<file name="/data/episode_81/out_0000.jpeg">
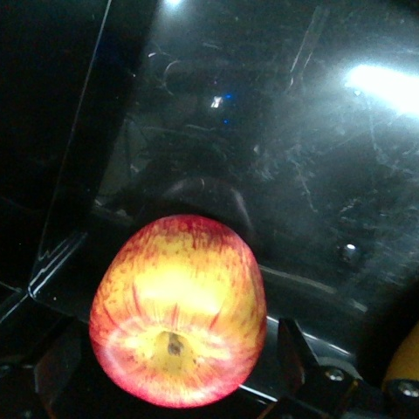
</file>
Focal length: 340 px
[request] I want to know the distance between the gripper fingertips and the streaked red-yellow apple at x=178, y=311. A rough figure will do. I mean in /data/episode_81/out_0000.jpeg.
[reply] roughly 0.06 m
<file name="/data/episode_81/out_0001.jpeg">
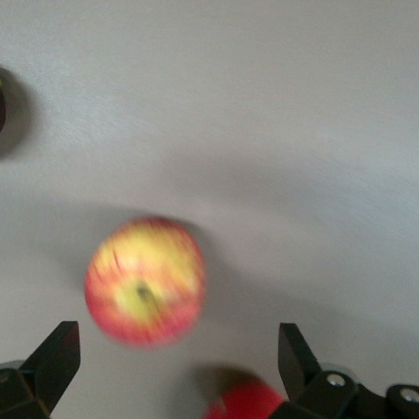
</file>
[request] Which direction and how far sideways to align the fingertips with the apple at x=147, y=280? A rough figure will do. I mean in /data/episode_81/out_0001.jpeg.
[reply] left 0.02 m
